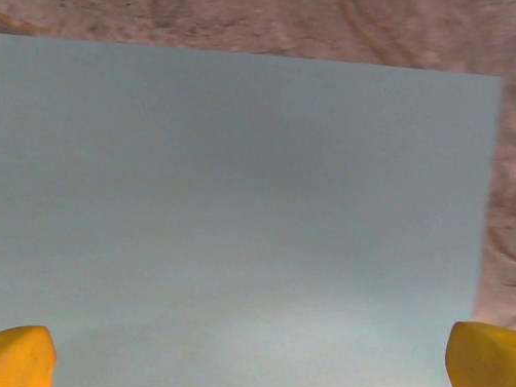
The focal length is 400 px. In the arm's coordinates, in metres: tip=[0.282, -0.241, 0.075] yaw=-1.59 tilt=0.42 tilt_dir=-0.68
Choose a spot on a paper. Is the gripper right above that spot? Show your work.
Paper: pixel (238, 235)
Spot straight below the gripper: (205, 272)
Gap right in the image ≈ 0.013 m
Gap up in the image ≈ 0.013 m
Image right, in the arm's axes = (cos(yaw), sin(yaw)) = (cos(-1.59), sin(-1.59)) = (-0.019, -1.000)
Image up, in the arm's axes = (-sin(yaw), cos(yaw)) = (1.000, -0.019)
Move = gap right × image right + gap up × image up = 0.013 × (-0.019, -1.000) + 0.013 × (1.000, -0.019) = (0.013, -0.013) m
Target = tip + move = (0.282, -0.241) + (0.013, -0.013) = (0.295, -0.254) m
Distance to move = √(0.013² + (-0.013)²) = 0.018 m
Lined up (within 0.02 m)? 0.018 < 0.02, so yes
